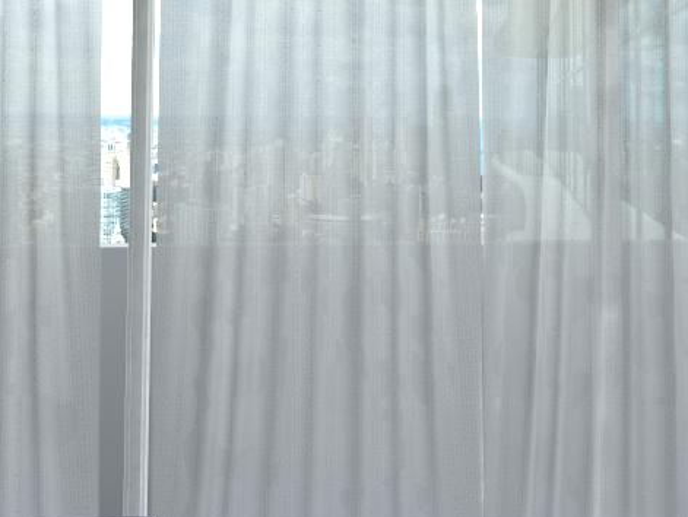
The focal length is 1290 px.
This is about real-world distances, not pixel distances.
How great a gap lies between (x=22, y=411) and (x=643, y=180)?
2.27 metres

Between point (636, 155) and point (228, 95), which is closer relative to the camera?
point (228, 95)

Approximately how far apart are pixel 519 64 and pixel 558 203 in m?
0.51

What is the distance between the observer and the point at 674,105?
15.2 ft

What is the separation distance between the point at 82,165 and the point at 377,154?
39.2 inches

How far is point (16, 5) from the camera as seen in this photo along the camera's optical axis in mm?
4271

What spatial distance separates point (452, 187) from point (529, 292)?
450 millimetres

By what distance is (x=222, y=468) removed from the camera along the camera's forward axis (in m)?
4.40

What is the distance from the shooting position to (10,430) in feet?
14.3

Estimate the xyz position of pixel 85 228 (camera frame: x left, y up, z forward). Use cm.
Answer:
(85, 10, 434)

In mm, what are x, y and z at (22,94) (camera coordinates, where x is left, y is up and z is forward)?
(1067, 547, 4297)

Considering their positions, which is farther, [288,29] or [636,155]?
[636,155]

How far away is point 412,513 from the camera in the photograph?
179 inches

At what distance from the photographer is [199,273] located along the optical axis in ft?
14.2

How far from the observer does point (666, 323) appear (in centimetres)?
458

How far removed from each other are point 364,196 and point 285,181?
0.28m

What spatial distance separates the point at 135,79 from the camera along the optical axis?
14.5ft

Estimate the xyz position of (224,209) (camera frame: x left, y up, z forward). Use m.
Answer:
(0.40, 0.17, 4.37)

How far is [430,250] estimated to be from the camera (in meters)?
4.44

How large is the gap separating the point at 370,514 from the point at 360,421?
13.0 inches
